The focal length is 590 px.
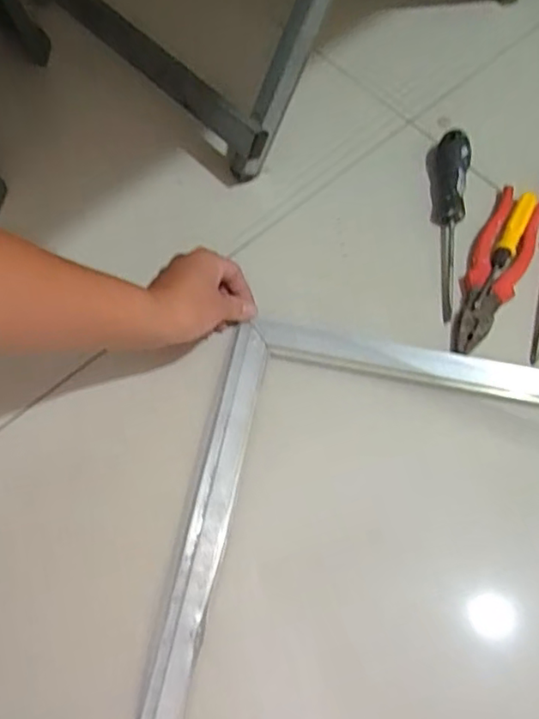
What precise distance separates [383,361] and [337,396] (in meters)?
0.052

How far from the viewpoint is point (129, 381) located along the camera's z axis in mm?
516

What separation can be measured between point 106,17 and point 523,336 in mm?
529

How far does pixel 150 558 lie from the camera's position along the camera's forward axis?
1.481 feet

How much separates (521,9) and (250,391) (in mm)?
597

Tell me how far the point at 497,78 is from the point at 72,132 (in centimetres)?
51.7

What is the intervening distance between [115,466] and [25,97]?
0.526m

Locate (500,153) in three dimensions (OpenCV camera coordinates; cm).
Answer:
(27.3, -24.3, 70.5)

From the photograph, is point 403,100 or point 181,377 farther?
point 403,100

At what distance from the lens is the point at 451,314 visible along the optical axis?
0.540 meters

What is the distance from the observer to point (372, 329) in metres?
0.529

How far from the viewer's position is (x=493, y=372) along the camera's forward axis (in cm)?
51.0

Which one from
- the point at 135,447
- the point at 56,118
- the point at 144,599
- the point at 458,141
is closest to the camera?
the point at 144,599

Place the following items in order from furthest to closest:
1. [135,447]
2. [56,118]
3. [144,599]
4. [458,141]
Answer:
[56,118], [458,141], [135,447], [144,599]

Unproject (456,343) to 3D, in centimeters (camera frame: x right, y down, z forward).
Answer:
(16.6, -1.4, 52.4)

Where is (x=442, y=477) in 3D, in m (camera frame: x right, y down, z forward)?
(0.144, 0.099, 0.486)

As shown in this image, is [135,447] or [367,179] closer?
[135,447]

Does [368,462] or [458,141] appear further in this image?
[458,141]

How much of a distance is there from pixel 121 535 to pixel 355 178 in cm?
41.3

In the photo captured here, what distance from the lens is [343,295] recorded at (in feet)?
1.792

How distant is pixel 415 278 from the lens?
0.555 meters

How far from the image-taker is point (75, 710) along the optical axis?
0.410 metres

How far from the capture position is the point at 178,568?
44.5 centimetres
